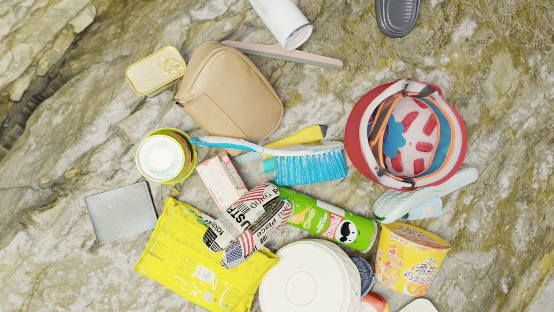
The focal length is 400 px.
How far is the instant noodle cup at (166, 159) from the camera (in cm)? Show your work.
Edge pixels: (134, 155), (197, 155)
Physical size across the view ~ 11.3 cm
Apparent size = 197 - 134 = 63 px
Distance = focal length * physical size / apparent size = 400 * 11.3 / 63 = 71.7 cm
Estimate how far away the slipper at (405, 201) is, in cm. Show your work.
Edge pixels: (374, 216), (474, 167)
Physical size across the view ~ 23.0 cm
Apparent size = sqrt((474 - 374)**2 + (216 - 167)**2) = 111 px
Distance = focal length * physical size / apparent size = 400 * 23.0 / 111 = 82.9 cm
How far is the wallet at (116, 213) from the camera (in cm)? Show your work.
Edge pixels: (91, 221), (153, 203)
Physical size across the view ~ 12.5 cm
Apparent size = sqrt((153 - 91)**2 + (221 - 203)**2) = 65 px
Distance = focal length * physical size / apparent size = 400 * 12.5 / 65 = 76.9 cm
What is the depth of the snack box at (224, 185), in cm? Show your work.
Edge pixels: (209, 158), (234, 202)
Physical size across the view ~ 9.7 cm
Apparent size = sqrt((234 - 209)**2 + (202 - 158)**2) = 51 px
Distance = focal length * physical size / apparent size = 400 * 9.7 / 51 = 76.1 cm
